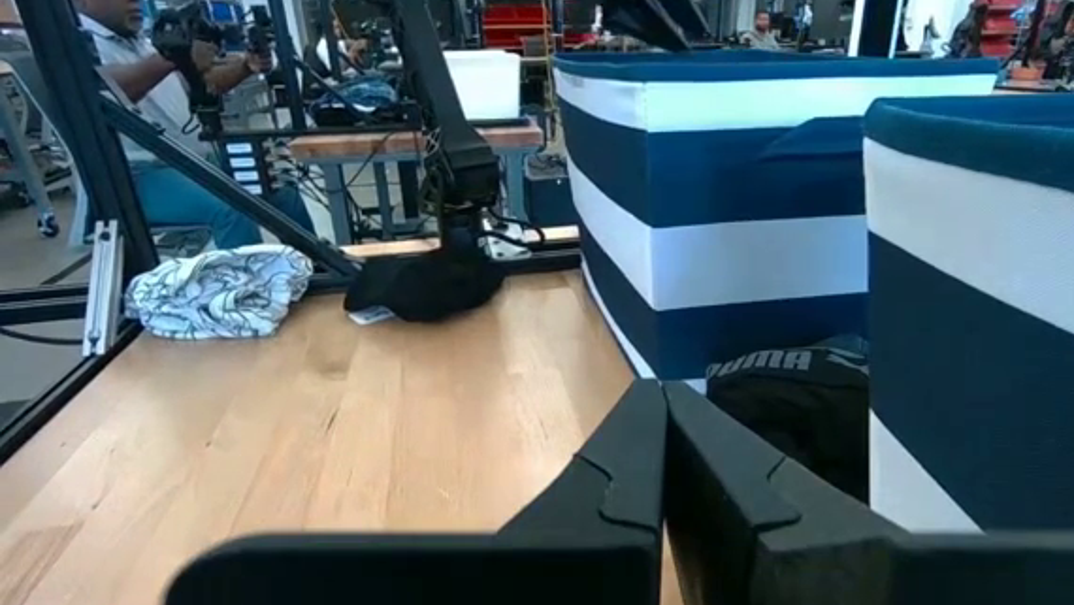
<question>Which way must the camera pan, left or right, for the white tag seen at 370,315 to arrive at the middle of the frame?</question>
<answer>left</answer>
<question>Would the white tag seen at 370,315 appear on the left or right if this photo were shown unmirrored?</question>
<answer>left</answer>
